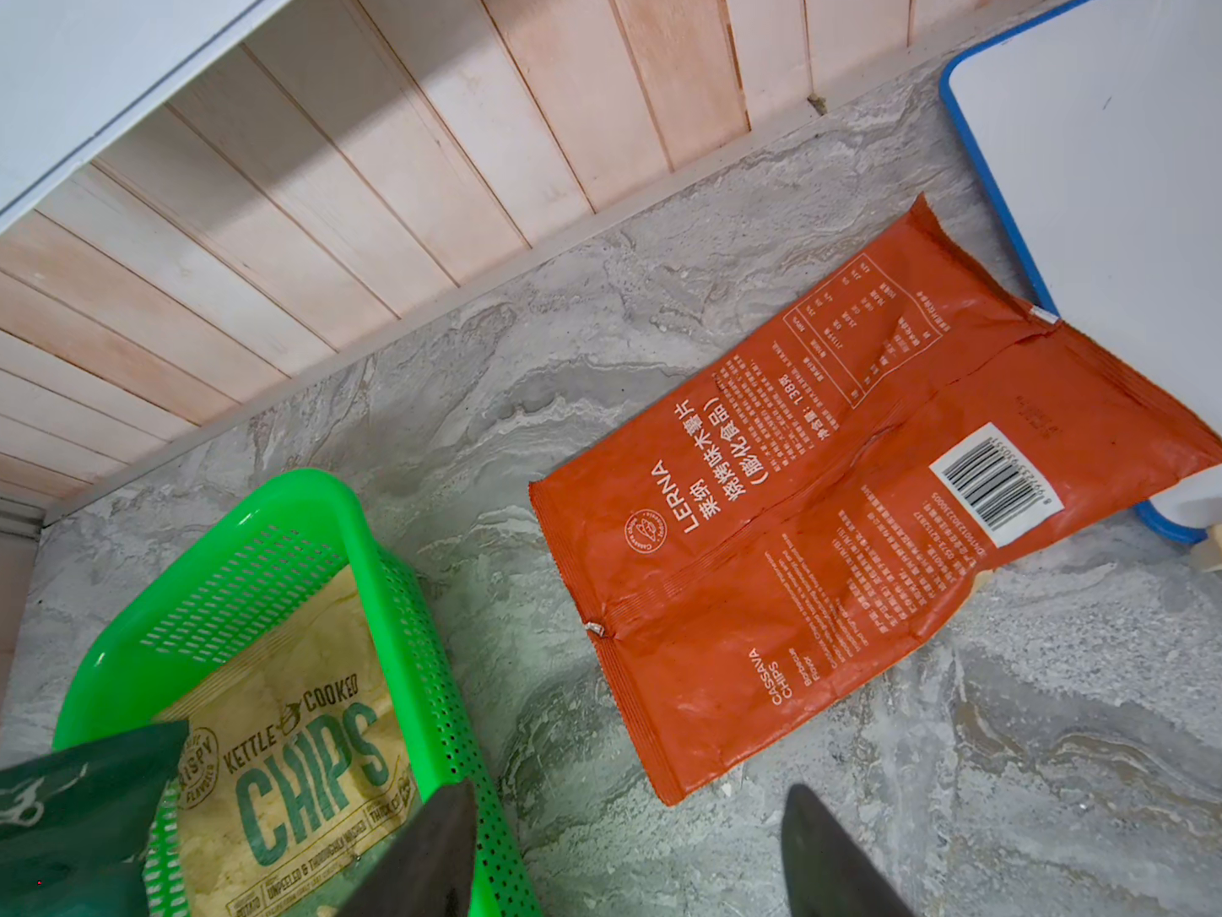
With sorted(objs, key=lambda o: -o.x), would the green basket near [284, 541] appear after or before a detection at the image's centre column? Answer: After
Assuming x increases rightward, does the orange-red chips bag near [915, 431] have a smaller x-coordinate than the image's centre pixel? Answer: No
